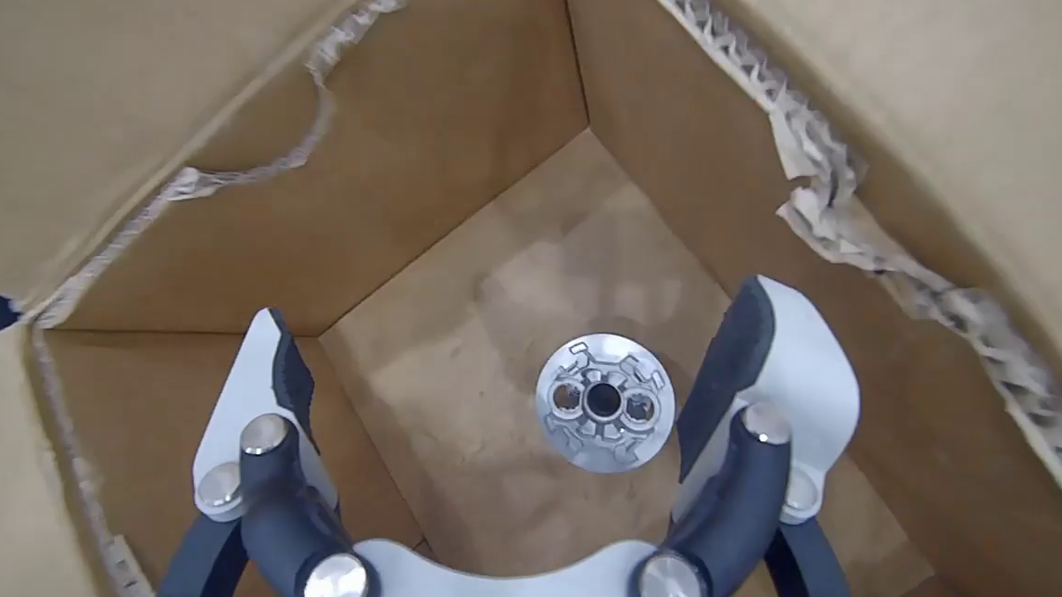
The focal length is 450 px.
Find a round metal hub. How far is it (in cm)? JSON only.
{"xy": [601, 394], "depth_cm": 19.1}
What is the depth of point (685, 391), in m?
0.24
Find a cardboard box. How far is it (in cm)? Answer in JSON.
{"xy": [392, 74], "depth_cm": 15.4}
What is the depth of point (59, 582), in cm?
12.5
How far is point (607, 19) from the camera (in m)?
0.14
